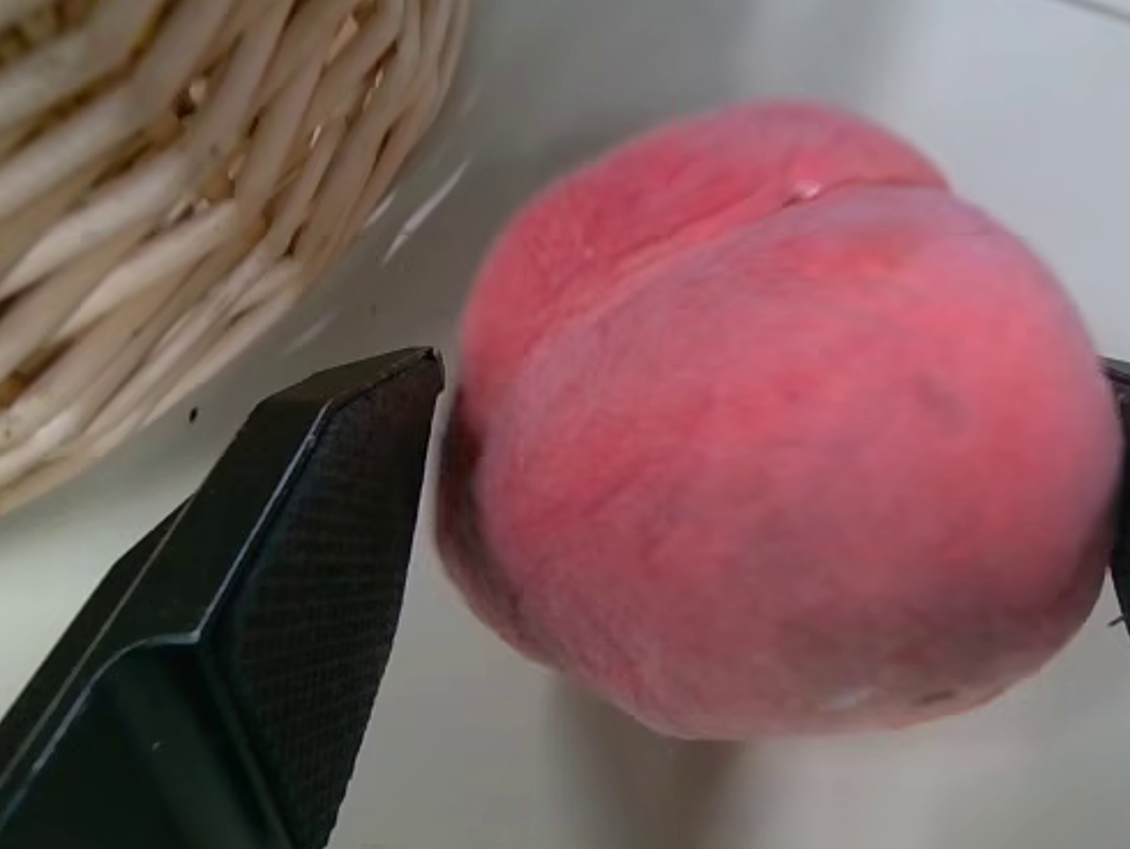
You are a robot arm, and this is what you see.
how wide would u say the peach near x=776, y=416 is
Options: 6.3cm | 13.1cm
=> 6.3cm
